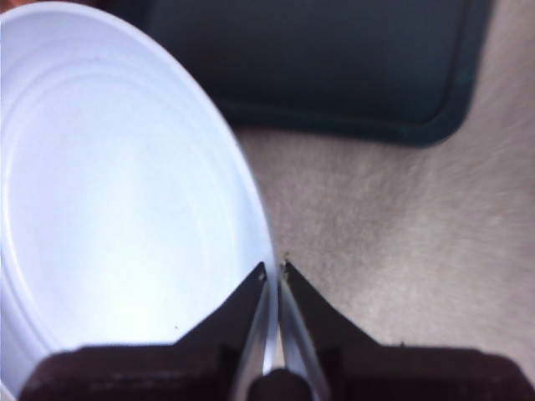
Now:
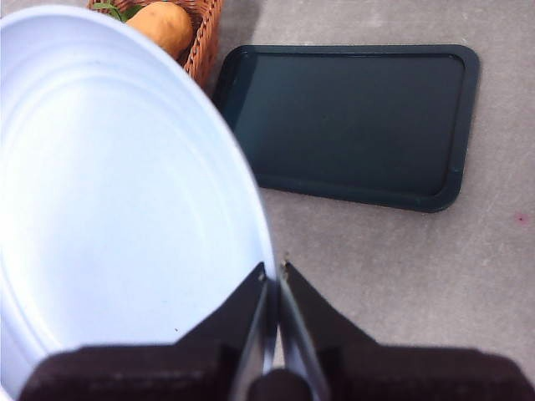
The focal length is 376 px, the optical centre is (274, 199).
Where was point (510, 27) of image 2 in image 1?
out of view
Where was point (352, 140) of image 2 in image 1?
[307, 35]
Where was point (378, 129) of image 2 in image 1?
[347, 13]
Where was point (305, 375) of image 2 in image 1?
on the gripper
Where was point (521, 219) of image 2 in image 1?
out of view
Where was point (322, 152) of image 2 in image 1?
[262, 56]
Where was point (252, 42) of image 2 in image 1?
out of view
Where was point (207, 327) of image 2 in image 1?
on the gripper
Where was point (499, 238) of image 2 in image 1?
[519, 185]
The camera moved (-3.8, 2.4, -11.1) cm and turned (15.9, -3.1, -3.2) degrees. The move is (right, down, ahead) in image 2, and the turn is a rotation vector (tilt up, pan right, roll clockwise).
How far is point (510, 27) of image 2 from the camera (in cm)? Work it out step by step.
In image 1: out of view, so can't triangulate
Depth by eye ≈ 34.6 cm
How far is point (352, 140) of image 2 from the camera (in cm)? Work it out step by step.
In image 1: (307, 35)
Lens distortion: small
Without the rotation = (307, 35) rotated by (-15.9, 3.1, 3.2) degrees = (330, 150)
Shift in x = 330 − 352 = -22 px
Pixels from centre = 330 − 274 = 56 px
Depth = (focal length × move right − pixels from centre × move ahead) ÷ shift = (376 × (-3.8) − 56 × (-11.1)) ÷ (-22) = (-1428.8 − (-621.6)) ÷ (-22) = -807.2 ÷ (-22) = 36.7 cm
